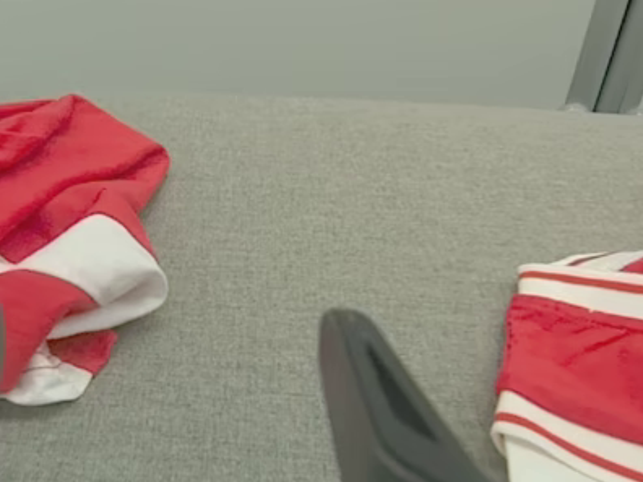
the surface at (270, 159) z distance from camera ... 40.5 centimetres
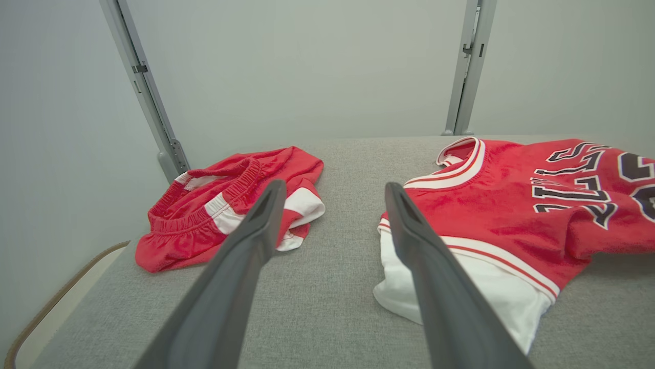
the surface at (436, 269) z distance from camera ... 6.8 centimetres
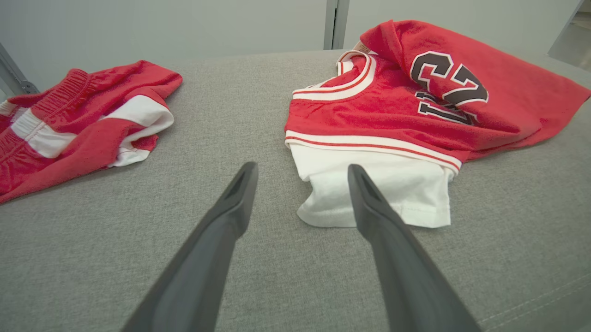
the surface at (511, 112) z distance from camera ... 22.5 centimetres
